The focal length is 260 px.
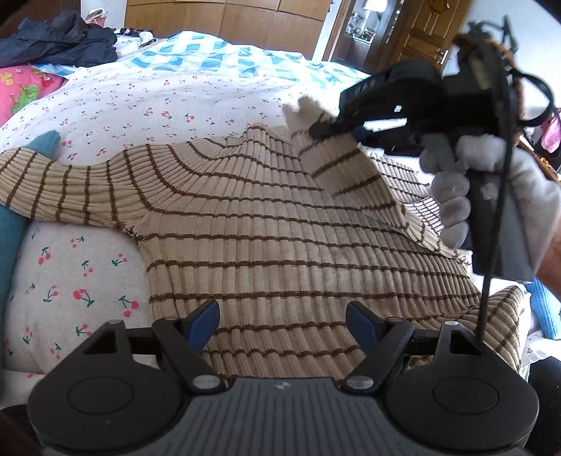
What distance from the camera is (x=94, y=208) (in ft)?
0.608

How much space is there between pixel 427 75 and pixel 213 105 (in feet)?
1.200

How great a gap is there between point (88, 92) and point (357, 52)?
15.262 feet

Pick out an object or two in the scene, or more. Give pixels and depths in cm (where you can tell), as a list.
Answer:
- pale grey glove (531, 199)
- teal cloth (46, 143)
- dark navy garment (59, 39)
- white cherry-print sheet (115, 101): 34.6 cm
- pink patterned cloth (25, 87)
- blue-and-white checked blanket (217, 52)

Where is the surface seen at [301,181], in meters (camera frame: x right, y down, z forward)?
(0.021, -0.069, 0.285)

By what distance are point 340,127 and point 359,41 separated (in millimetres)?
4838

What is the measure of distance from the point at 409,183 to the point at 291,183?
0.671 feet

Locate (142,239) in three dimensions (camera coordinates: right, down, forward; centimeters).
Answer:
(-11.4, -0.4, 19.2)

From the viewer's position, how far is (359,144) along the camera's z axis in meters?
0.231

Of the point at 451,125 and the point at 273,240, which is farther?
the point at 273,240

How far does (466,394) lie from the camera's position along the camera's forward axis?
46 millimetres

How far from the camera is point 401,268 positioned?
244 millimetres

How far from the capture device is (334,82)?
74.9 centimetres

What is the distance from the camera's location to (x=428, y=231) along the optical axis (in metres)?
0.294

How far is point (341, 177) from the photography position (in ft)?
0.827

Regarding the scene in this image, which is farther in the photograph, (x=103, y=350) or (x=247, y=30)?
(x=247, y=30)

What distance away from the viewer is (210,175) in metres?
0.251

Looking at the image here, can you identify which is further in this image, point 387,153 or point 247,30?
point 247,30
